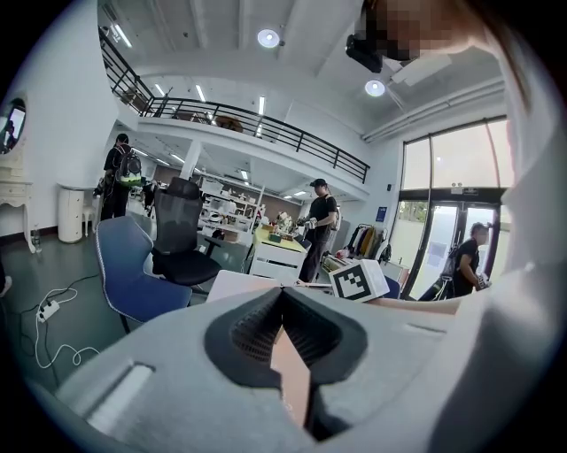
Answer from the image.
Q: Determine whether the spot at x=186, y=292 is positioned farther from the camera than the spot at x=353, y=241.
a. Yes b. No
A: b. No
Q: More than 2.4 meters between the camera and the spot at x=275, y=108?
a. No b. Yes
A: b. Yes
Q: What's the distance between the spot at x=353, y=241 and the spot at x=397, y=292?
a. 0.65 meters b. 3.02 meters c. 0.30 meters d. 1.40 meters
A: b. 3.02 meters
Q: From the camera, how far is the spot at x=179, y=224?
a. 0.76 meters b. 1.10 meters
A: b. 1.10 meters
Q: What's the depth of the spot at x=366, y=241 in this frame?
a. 3.20 meters b. 13.15 meters c. 26.66 meters d. 6.48 meters
A: a. 3.20 meters
